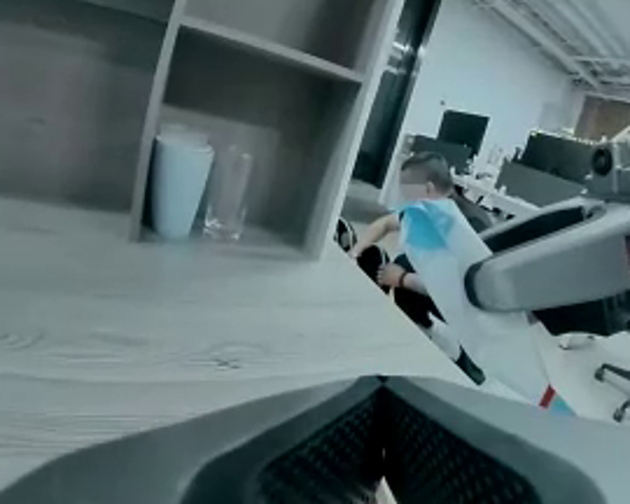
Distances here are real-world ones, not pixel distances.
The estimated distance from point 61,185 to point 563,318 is 63 centimetres.
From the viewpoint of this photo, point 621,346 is 204 centimetres away.
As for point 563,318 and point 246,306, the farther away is point 246,306.
